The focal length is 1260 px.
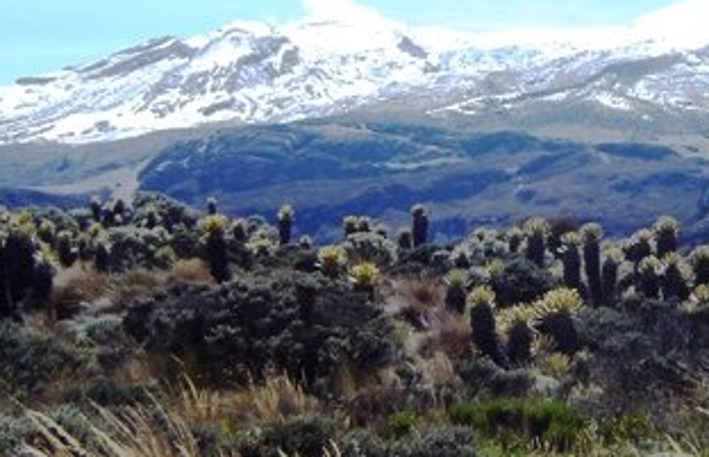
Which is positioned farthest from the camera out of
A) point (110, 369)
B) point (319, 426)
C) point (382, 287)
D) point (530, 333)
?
point (382, 287)

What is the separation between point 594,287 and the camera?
24.1 meters

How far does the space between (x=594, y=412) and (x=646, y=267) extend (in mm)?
13007

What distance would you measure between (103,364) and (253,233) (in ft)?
59.4

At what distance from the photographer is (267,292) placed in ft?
51.5

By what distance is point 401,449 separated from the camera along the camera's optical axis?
8.66 meters

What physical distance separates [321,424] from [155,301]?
27.9ft

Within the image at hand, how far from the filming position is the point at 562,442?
10996mm

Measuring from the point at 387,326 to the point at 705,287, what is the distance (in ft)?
30.1

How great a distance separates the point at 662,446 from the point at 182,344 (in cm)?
745

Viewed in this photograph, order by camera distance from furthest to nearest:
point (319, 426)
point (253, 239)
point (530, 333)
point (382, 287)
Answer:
1. point (253, 239)
2. point (382, 287)
3. point (530, 333)
4. point (319, 426)

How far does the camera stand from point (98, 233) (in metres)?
28.4

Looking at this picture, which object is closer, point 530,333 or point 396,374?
point 396,374

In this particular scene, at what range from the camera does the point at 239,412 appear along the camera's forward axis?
11081 millimetres

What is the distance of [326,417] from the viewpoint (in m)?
9.66

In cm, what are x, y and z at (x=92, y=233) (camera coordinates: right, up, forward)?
(-589, -11, 2902)

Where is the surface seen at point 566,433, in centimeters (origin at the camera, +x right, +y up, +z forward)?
(189, -182, 1108)

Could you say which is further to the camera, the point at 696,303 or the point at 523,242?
the point at 523,242

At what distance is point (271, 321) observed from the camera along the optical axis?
15201 mm

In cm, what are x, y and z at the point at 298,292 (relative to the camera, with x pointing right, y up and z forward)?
(-69, -80, 1595)

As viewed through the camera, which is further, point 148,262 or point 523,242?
point 523,242

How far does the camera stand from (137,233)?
26.7m

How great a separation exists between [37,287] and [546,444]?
12.8 m
